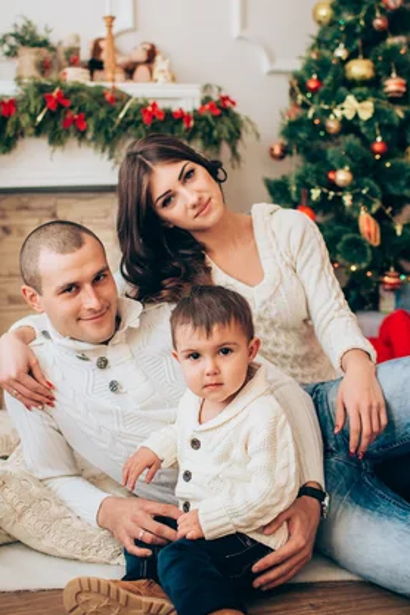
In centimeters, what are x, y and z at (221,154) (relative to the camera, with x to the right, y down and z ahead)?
(8, -75, 378)

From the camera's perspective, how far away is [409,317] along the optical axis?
2777 mm

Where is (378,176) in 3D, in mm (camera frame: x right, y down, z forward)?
(731, -554, 3253)

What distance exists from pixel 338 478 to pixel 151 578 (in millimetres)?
440

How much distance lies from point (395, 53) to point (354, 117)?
1.02 feet

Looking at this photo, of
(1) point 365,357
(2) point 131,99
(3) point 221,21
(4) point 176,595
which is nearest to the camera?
(4) point 176,595

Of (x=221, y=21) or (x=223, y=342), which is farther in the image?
(x=221, y=21)

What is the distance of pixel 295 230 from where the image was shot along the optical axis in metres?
1.84

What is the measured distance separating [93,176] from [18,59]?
60 centimetres

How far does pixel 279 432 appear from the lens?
1.42 m

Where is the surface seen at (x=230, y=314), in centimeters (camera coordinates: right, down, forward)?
(5, 1, 142)

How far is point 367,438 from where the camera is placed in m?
1.51

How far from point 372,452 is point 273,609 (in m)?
0.37

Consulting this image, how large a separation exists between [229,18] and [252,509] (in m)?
2.96

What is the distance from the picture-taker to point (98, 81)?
3263 millimetres

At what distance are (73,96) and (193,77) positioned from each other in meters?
0.84

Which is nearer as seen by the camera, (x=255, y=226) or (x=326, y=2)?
(x=255, y=226)

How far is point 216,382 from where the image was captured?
1426 mm

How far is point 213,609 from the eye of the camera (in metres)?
1.31

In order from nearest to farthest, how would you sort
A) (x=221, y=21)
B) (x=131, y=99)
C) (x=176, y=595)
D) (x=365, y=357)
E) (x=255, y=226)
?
(x=176, y=595) → (x=365, y=357) → (x=255, y=226) → (x=131, y=99) → (x=221, y=21)

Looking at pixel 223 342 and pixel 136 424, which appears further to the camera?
pixel 136 424

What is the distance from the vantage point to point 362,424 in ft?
4.93

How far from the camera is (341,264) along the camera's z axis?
3.34 metres
